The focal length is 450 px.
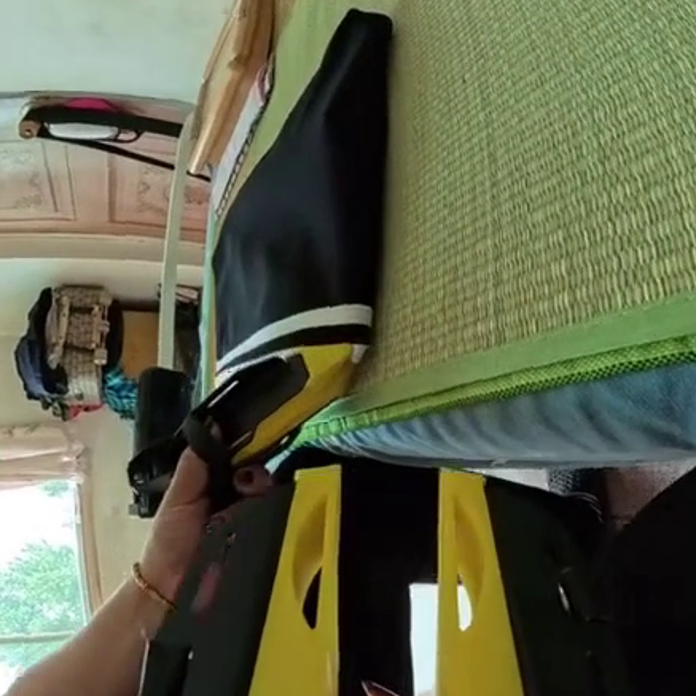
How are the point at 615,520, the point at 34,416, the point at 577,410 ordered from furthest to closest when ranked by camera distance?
1. the point at 34,416
2. the point at 615,520
3. the point at 577,410

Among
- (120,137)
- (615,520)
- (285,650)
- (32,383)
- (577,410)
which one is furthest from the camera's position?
(32,383)

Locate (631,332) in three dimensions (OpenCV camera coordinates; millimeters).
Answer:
(112, -12, 159)

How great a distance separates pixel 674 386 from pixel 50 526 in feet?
12.46

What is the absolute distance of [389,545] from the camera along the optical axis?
43.3cm

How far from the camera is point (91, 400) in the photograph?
8.887 feet

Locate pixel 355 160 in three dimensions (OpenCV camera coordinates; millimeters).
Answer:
(5, -164, 381)

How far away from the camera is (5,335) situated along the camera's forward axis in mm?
2938

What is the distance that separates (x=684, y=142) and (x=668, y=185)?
0.02 meters

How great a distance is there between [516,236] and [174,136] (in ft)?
5.02

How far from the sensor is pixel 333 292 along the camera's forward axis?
1.155 ft

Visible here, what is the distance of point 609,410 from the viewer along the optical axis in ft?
0.62

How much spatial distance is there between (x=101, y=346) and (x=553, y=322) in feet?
8.71

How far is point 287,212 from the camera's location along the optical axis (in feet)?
1.45

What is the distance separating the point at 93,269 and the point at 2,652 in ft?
9.87

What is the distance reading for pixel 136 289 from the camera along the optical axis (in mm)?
2669

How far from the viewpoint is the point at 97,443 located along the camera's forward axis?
3046mm

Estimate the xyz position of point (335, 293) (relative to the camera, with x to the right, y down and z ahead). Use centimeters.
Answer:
(-1.0, -4.2, 35.0)

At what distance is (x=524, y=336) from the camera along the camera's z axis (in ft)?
0.69

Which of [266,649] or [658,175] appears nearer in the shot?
[266,649]

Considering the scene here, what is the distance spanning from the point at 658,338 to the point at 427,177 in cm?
22.3

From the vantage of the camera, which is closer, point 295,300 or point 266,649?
point 266,649

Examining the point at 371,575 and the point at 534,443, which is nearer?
the point at 534,443
